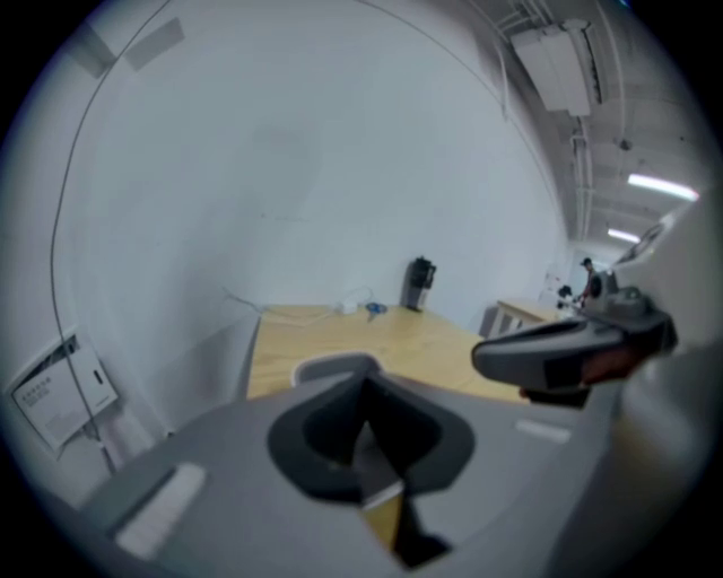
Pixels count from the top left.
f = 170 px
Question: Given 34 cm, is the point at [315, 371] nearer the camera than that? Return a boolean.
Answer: True

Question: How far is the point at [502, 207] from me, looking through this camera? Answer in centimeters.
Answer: 80.2 cm

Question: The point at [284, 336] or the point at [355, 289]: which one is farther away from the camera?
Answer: The point at [355, 289]

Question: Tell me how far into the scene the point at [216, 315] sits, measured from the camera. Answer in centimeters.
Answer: 39.2 cm

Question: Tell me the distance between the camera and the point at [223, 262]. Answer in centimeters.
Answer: 36.8 cm

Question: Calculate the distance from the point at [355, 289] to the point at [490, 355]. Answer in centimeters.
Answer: 47.8 cm

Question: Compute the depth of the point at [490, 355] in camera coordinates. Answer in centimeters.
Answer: 9.3 cm

